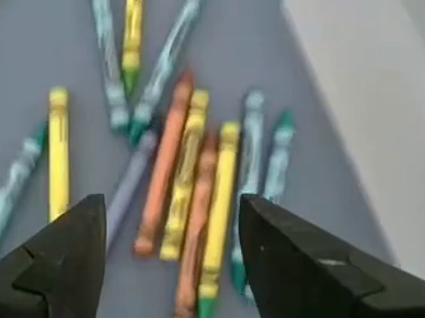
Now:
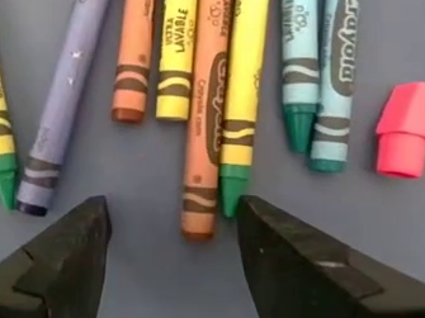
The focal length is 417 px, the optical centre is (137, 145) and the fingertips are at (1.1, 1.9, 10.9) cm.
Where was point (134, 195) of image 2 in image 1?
[142, 305]
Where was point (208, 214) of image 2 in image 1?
out of view
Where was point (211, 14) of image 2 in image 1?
[199, 202]
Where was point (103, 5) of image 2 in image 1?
[136, 185]
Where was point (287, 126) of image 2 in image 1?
[234, 272]
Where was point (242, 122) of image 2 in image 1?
[212, 269]
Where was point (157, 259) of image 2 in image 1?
out of view
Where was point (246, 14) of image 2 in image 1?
[219, 202]
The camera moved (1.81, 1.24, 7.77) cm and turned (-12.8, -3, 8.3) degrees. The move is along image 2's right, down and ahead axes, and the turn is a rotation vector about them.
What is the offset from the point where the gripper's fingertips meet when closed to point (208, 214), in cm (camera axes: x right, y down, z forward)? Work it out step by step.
Match in image 1: out of view, so can't triangulate
Depth by eye ≈ 10.6 cm
Right of the camera = (x − centre x) × depth ÷ focal length = (208 − 137) × 10.6 ÷ 417 = 1.8 cm
Down from the camera = (y − centre y) × depth ÷ focal length = (214 − 145) × 10.6 ÷ 417 = 1.8 cm
Offset = (right, down, depth) − fingertips = (1.8, 1.8, 10.6) − (1.1, 1.9, 10.9) = (0.7, -0.1, -0.3) cm
Would the fingertips close on that exact spot? yes
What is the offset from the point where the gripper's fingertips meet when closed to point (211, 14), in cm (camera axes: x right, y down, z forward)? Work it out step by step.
Match in image 1: (199, 202)
Lens distortion: small
Without the rotation = (199, 202) rotated by (12.8, 3, -8.3) degrees = (222, 98)
Disparity in y = 98 − 14 = 84 px
Pixels from centre = 98 − 145 = -47 px
Depth = (focal length × move down − pixels from centre × move ahead) ÷ disparity = (417 × 1.24 − (-47) × 7.77) ÷ 84 = (517.08 − (-365.19)) ÷ 84 = 882.27 ÷ 84 = 10.5 cm
Right of the camera = (x − centre x) × depth ÷ focal length = (211 − 137) × 10.5 ÷ 417 = 1.9 cm
Down from the camera = (y − centre y) × depth ÷ focal length = (14 − 145) × 10.5 ÷ 417 = -3.3 cm
Offset = (right, down, depth) − fingertips = (1.9, -3.3, 10.5) − (1.1, 1.9, 10.9) = (0.8, -5.2, -0.4) cm
Would the fingertips close on that exact spot? no
